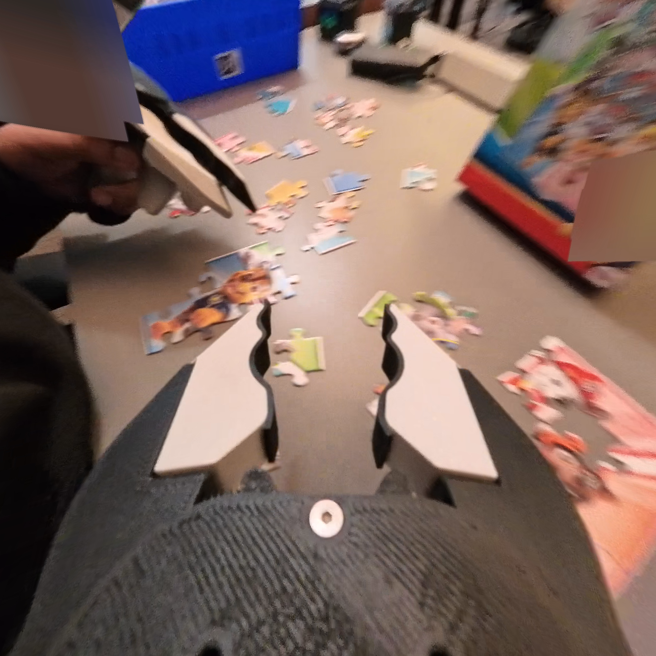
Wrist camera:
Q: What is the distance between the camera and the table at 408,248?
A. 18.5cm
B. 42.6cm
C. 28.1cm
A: C
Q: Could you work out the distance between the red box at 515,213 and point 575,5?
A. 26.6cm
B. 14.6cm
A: B
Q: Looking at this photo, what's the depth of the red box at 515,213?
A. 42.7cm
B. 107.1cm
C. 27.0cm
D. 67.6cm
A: C
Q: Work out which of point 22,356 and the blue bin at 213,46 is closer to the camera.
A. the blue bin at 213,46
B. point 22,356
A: B
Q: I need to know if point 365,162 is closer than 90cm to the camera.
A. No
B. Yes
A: B
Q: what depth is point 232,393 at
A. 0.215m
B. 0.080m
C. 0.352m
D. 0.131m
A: B
